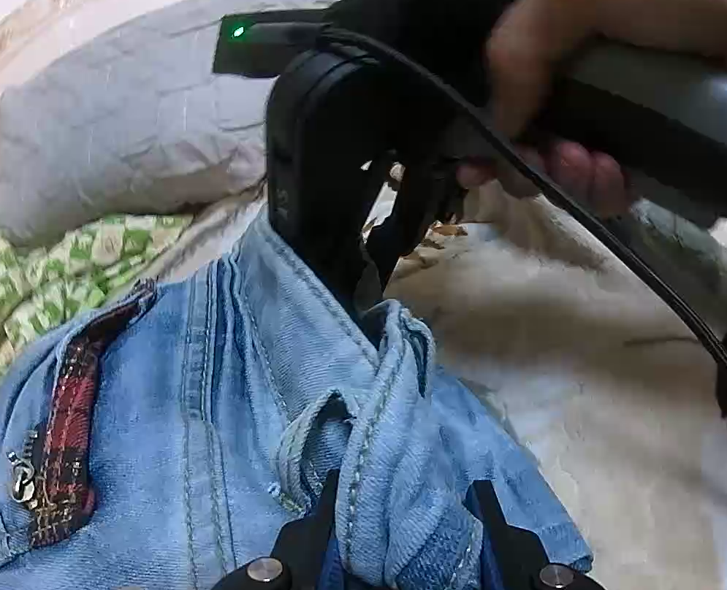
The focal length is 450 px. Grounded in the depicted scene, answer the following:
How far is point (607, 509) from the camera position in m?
0.11

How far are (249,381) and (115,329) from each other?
76 millimetres

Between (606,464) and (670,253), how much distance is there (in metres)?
0.11

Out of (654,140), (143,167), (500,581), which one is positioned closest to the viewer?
(500,581)

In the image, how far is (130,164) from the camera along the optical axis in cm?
46.9

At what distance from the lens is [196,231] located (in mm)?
503

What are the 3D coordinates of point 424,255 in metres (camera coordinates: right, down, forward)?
(0.036, -0.024, 0.270)

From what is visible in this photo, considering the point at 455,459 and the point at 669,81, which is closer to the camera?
the point at 669,81

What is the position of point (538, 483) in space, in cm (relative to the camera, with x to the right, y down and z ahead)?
(4.9, 5.2, 11.1)

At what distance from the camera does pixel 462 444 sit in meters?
0.11

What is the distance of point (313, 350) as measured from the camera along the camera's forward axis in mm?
120

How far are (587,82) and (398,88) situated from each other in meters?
0.05

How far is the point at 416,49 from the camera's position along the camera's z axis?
0.10m

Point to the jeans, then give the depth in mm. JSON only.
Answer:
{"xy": [176, 385], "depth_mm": 139}

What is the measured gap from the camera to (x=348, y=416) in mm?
106

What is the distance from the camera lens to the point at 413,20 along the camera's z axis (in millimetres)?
91

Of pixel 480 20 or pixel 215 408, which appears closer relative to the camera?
pixel 480 20

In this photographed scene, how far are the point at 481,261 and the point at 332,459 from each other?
168 millimetres
